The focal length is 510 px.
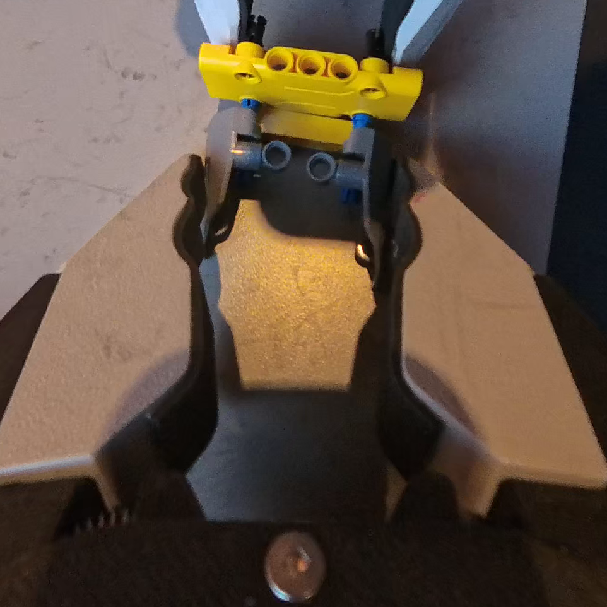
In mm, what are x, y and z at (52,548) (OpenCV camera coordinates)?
(-25, 23, 57)

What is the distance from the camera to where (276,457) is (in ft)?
0.480

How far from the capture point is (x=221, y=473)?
14.6cm

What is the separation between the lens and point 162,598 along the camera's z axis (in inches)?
2.11

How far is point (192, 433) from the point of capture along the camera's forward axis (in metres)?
0.078

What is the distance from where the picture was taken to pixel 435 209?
107mm

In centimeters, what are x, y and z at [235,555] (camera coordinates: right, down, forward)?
(-0.7, 2.4, 5.6)

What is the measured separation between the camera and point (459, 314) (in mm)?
86

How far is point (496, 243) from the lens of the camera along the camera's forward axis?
99 mm

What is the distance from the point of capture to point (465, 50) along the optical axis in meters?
0.151

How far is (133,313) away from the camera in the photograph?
85 millimetres
